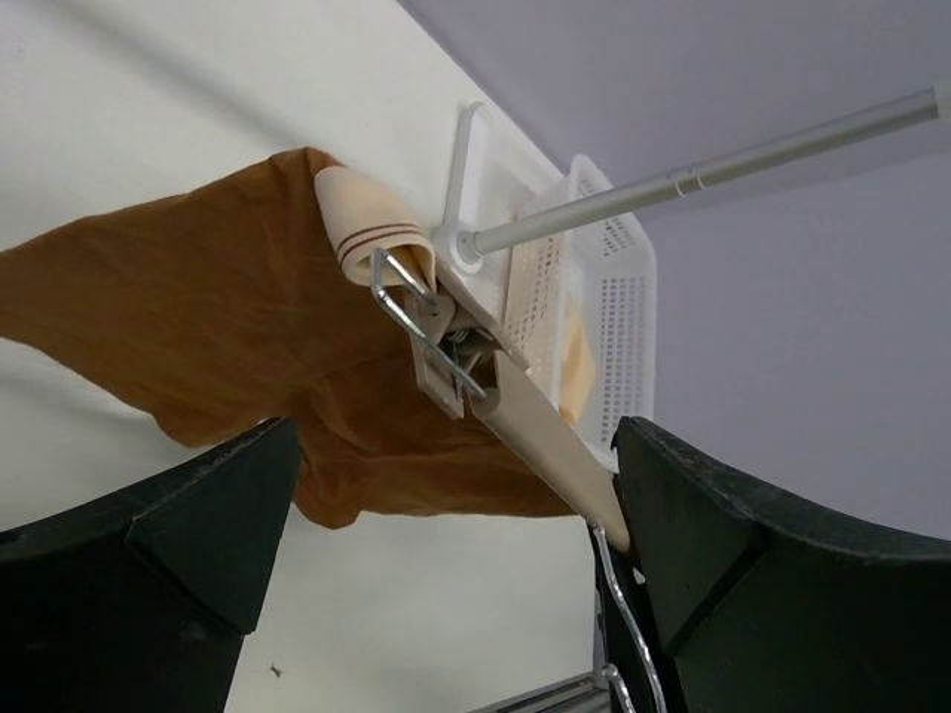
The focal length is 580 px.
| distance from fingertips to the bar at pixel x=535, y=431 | 5 centimetres |
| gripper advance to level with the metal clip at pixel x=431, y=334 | 3 centimetres |
